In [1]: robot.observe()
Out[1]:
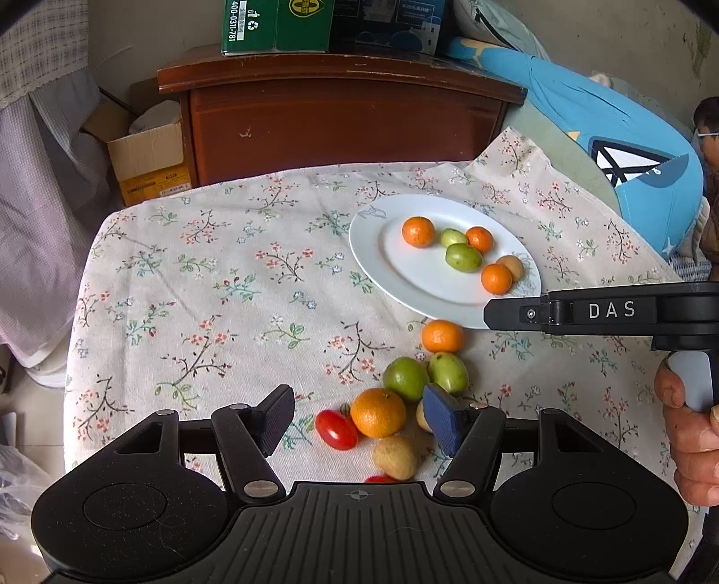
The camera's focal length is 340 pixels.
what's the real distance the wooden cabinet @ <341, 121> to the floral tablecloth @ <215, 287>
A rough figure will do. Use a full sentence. Measured in 3D, the distance from the wooden cabinet @ <341, 121> to the floral tablecloth @ <215, 287> is 26 cm.
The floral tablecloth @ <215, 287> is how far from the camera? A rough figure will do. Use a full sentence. From where the picture was taken, the floral tablecloth @ <215, 287> is about 28 cm away.
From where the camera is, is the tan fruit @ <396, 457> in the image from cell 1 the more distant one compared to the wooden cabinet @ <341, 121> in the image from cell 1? No
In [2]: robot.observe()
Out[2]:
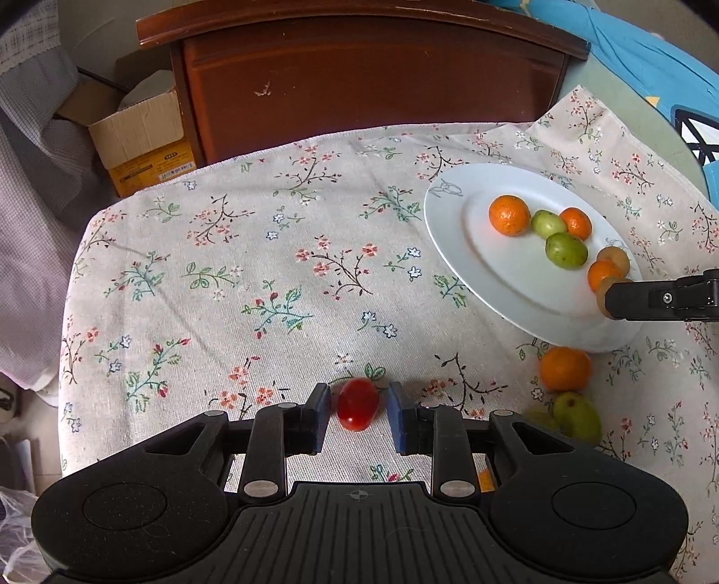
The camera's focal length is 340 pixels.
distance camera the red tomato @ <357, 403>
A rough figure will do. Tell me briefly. The depth of the red tomato @ <357, 403> is 15 cm.
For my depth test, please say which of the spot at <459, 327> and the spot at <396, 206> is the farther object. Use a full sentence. Of the spot at <459, 327> and the spot at <396, 206>, the one with the larger depth is the spot at <396, 206>.
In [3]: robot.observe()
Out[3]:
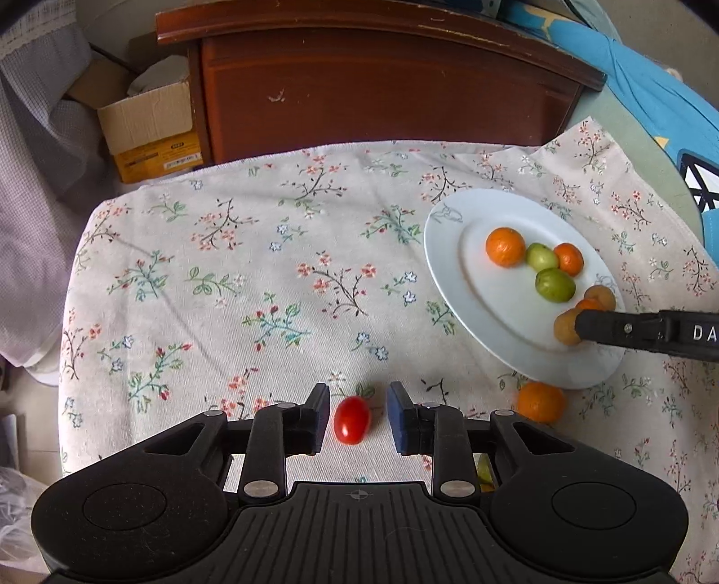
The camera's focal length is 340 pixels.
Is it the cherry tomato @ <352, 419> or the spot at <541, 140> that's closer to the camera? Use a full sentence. In this photo, of the cherry tomato @ <352, 419> and the spot at <541, 140>, the one closer to the camera is the cherry tomato @ <352, 419>.
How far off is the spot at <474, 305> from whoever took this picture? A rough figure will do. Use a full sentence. Seen from the camera, the spot at <474, 305> lies at a depth of 22 cm.
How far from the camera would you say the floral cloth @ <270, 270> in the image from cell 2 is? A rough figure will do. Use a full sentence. The depth of the floral cloth @ <270, 270> in the image from cell 2 is 22 cm.
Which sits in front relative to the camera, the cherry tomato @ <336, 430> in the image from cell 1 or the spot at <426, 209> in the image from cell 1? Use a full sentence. Out of the cherry tomato @ <336, 430> in the image from cell 1 and the spot at <426, 209> in the image from cell 1, closest to the camera is the cherry tomato @ <336, 430> in the image from cell 1.
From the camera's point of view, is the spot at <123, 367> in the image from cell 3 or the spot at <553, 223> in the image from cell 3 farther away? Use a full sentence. Of the spot at <553, 223> in the image from cell 3 and the spot at <123, 367> in the image from cell 3, the one farther from the camera is the spot at <553, 223> in the image from cell 3.
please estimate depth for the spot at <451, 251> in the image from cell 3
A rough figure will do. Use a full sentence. The spot at <451, 251> in the image from cell 3 sits 24 cm from the camera.
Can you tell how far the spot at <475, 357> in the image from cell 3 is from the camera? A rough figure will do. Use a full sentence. The spot at <475, 357> in the image from cell 3 lies at roughly 21 cm from the camera.
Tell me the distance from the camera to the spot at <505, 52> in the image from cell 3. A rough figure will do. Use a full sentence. The depth of the spot at <505, 52> in the image from cell 3 is 23 cm.
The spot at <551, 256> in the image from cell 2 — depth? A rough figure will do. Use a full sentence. As far as I can tell, the spot at <551, 256> in the image from cell 2 is 22 cm from the camera.
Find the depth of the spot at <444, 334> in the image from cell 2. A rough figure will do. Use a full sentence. Along the camera's viewing axis, the spot at <444, 334> in the image from cell 2 is 19 cm out.
